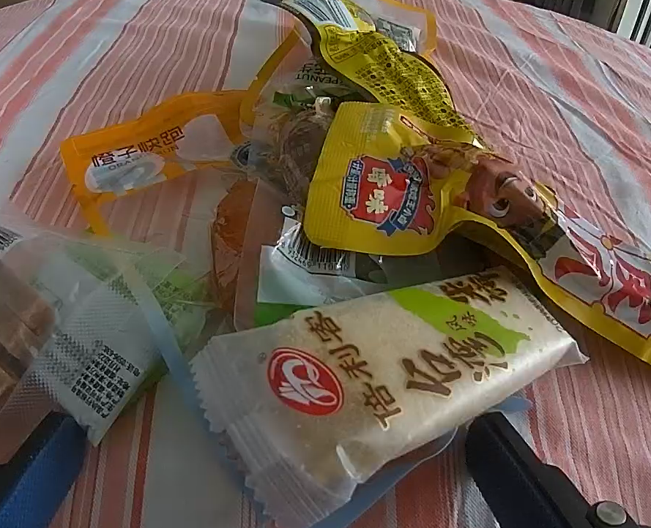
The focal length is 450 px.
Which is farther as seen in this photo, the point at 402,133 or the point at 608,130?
the point at 608,130

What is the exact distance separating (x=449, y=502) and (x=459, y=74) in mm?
241

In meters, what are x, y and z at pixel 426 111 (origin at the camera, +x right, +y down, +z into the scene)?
(0.039, -0.057, 0.161)

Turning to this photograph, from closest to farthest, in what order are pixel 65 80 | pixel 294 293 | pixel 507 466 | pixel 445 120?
pixel 507 466, pixel 294 293, pixel 445 120, pixel 65 80

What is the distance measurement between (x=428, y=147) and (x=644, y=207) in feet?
0.511

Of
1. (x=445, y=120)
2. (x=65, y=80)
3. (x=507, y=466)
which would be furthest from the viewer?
(x=65, y=80)

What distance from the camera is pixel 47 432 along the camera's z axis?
85mm

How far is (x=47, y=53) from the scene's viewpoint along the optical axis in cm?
26.1

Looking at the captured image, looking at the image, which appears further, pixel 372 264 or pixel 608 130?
pixel 608 130

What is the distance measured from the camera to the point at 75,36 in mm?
278

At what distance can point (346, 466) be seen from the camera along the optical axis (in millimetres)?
77

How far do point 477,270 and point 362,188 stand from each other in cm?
4.2

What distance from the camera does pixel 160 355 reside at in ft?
0.378

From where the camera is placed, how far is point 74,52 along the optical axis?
10.19 inches

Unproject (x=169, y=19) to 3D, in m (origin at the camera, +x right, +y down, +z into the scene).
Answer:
(-0.112, -0.187, 0.291)

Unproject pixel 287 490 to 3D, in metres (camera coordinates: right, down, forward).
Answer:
(-0.006, 0.042, 0.077)

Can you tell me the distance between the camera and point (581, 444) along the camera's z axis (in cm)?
12.0

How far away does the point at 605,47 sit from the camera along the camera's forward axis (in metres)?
0.365

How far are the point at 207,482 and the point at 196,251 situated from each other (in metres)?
0.079

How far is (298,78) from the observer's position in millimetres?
193

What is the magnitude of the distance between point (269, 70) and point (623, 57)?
395 millimetres

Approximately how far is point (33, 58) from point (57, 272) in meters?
0.254

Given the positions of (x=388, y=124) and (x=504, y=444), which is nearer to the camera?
(x=504, y=444)
